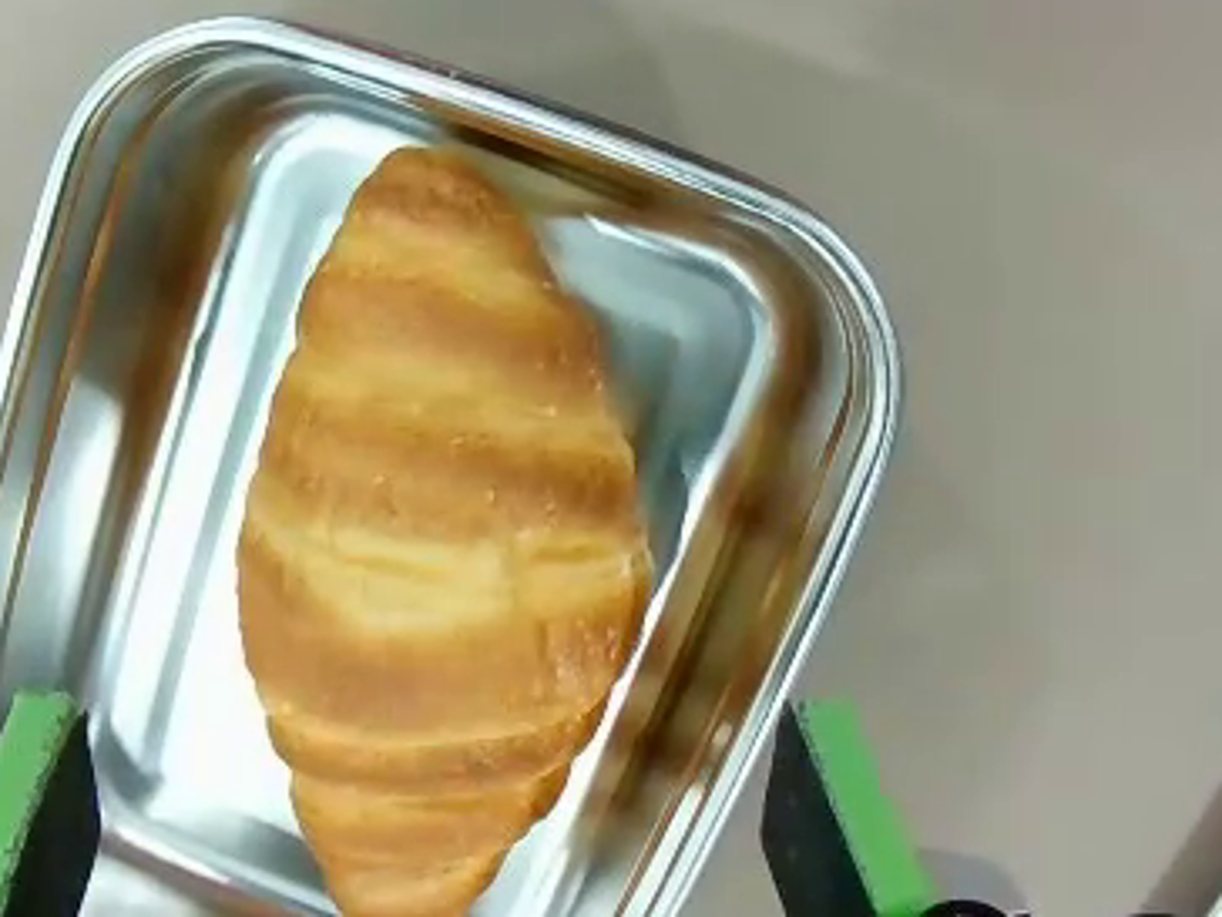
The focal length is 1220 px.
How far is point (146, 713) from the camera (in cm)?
24.3
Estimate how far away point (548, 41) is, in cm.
21.2
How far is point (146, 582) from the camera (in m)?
0.24
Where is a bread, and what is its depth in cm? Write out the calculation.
Pixel: (441, 535)
Opposite edges: (246, 500), (644, 613)
Apparent size = sqrt((644 - 246)^2 + (613 - 500)^2) = 414 px
True size: about 6.7 cm
Distance = focal length * true size / apparent size = 1220 * 6.7 / 414 = 19.7 cm
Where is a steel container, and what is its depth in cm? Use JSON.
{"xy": [48, 515], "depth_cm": 20.4}
